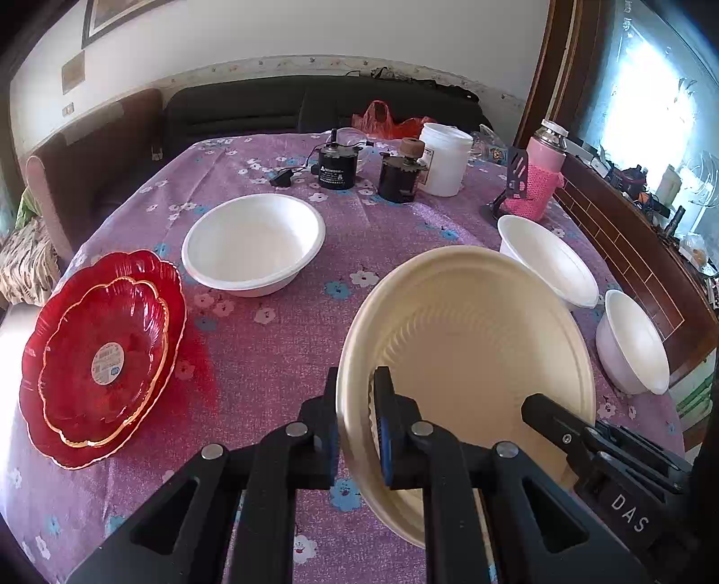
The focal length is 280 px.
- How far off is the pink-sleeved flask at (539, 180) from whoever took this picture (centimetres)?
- About 35.1 centimetres
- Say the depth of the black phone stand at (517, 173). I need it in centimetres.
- About 34.3 centimetres
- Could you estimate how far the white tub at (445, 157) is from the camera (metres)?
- About 0.365 metres
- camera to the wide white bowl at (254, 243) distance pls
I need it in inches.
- About 10.7 inches
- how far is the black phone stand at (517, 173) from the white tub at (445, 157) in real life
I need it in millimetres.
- About 118 millimetres
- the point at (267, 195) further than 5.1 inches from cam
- Yes
